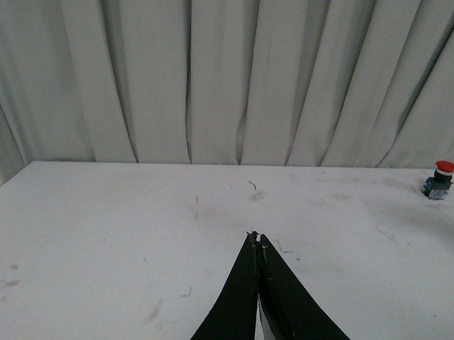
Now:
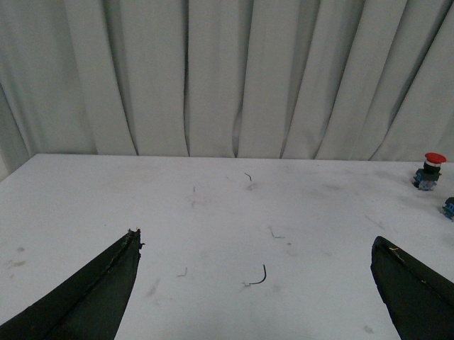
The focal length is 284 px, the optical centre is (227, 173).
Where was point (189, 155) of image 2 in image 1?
[190, 162]
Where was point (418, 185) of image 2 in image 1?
[428, 194]
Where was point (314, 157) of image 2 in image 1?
[320, 164]
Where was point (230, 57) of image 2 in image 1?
[235, 62]
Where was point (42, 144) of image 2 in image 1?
[38, 151]
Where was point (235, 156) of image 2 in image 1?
[239, 163]
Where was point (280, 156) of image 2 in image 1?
[285, 164]
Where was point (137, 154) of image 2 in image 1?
[137, 161]
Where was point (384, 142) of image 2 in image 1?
[393, 148]
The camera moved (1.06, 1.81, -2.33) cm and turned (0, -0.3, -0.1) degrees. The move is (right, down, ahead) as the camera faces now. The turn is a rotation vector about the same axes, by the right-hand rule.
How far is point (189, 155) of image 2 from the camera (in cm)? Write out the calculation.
Same point in image 1: (190, 162)
Lens distortion: small
Without the rotation = (190, 162) rotated by (0, 0.3, 0.1) degrees = (192, 162)
Disparity in y = 162 - 155 = 7 px, too small to triangulate
Depth by eye: about 70.0 cm
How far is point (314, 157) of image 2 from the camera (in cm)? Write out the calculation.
Same point in image 1: (320, 164)
Lens distortion: small
Without the rotation = (320, 164) rotated by (0, 0.3, 0.1) degrees = (322, 164)
Disparity in x = 322 - 314 = 8 px, too small to triangulate
Depth by eye: about 71.1 cm
